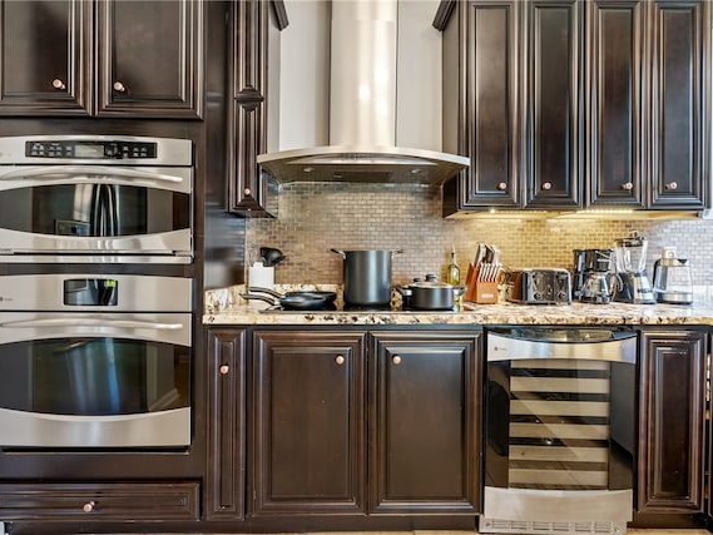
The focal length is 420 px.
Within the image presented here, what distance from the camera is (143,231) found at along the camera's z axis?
1662 millimetres

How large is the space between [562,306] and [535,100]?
3.27 ft

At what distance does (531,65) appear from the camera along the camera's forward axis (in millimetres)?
1986

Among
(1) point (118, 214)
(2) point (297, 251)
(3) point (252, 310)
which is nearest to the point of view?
(1) point (118, 214)

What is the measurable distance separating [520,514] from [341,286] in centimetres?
134

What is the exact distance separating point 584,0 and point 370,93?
1088mm

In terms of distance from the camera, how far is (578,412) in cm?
172

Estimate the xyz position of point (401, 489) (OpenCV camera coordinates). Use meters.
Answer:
(0.19, 0.91, 1.71)

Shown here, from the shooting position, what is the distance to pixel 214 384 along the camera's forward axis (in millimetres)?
1682

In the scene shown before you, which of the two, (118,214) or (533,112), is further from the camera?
(533,112)

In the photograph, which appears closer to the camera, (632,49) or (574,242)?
(632,49)

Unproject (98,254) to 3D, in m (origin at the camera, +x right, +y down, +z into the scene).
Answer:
(-1.02, -0.05, 1.65)

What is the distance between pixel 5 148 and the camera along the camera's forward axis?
1632 millimetres

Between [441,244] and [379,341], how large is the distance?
88cm

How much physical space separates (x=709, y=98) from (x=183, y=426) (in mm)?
2813

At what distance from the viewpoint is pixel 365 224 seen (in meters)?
2.33

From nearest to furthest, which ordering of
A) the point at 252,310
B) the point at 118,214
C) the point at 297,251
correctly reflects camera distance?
the point at 118,214 < the point at 252,310 < the point at 297,251

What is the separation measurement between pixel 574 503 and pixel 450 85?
6.60ft

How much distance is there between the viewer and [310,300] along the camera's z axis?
1.92 metres

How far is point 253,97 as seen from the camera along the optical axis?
1913mm

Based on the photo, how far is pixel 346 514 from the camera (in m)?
1.71

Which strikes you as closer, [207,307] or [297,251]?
[207,307]

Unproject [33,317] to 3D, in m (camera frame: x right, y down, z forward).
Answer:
(-1.28, 0.20, 1.64)
